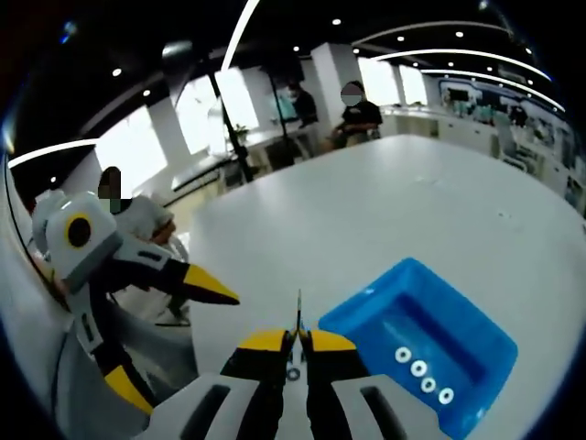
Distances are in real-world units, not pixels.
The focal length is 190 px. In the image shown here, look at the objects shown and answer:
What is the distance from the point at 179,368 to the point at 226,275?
0.18 m

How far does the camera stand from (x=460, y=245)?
0.23 meters

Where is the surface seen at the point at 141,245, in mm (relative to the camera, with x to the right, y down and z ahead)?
(-142, 9, 138)

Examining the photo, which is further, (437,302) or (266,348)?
(437,302)

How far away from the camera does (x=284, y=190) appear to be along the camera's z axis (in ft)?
1.78

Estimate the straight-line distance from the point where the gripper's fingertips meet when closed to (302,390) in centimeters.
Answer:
9.3

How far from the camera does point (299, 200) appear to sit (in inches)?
18.36

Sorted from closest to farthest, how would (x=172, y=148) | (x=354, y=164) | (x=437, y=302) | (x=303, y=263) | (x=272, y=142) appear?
(x=437, y=302)
(x=303, y=263)
(x=354, y=164)
(x=272, y=142)
(x=172, y=148)

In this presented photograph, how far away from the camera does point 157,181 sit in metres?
3.40

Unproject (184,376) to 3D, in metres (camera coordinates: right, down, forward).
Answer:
(-0.141, 0.179, 0.168)

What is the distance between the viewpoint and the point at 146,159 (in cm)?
307.0

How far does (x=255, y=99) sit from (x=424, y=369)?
14.778 ft

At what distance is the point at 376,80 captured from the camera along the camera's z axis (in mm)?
3357

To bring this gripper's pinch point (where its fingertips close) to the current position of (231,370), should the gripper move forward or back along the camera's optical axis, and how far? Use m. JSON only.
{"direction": "back", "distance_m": 0.069}

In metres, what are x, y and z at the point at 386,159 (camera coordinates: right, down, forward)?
(0.314, -0.259, 0.576)

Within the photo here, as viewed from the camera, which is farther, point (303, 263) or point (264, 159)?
point (264, 159)

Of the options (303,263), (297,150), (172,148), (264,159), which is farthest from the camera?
(172,148)

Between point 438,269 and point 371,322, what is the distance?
0.410 feet

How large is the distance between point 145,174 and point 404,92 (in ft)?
22.68

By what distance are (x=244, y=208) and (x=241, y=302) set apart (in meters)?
0.31

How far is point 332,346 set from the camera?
0.08 metres

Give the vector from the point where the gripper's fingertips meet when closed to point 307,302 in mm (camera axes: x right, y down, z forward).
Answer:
(11, 23, 108)

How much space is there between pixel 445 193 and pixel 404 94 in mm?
5770

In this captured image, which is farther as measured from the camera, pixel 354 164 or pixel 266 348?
pixel 354 164

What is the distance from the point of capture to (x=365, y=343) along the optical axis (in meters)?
0.17

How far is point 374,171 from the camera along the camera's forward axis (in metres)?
0.51

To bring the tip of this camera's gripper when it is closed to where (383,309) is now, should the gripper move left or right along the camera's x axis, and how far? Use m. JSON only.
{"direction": "right", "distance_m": 0.094}
